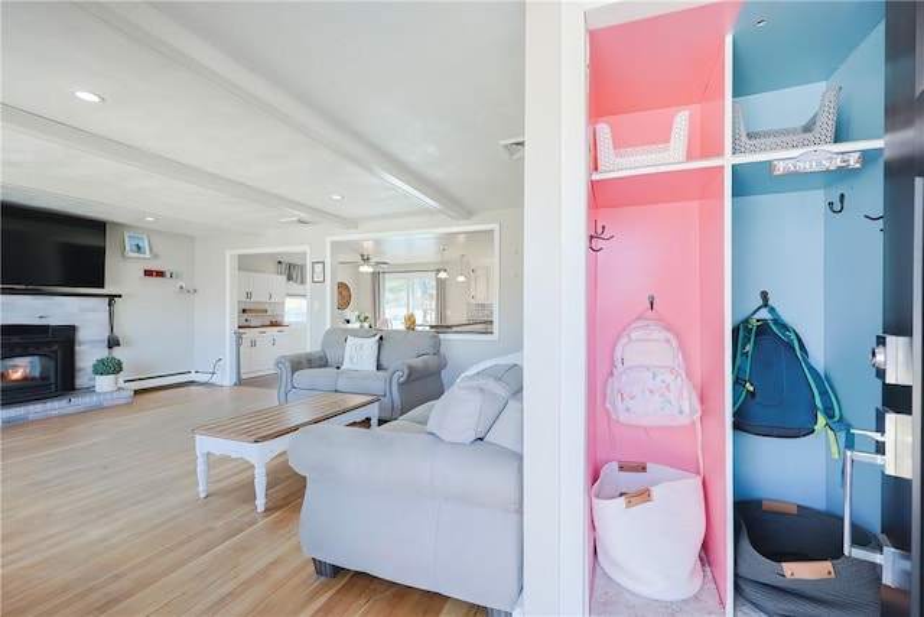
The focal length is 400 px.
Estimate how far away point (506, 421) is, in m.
1.540
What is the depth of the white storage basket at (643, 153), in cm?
146.8
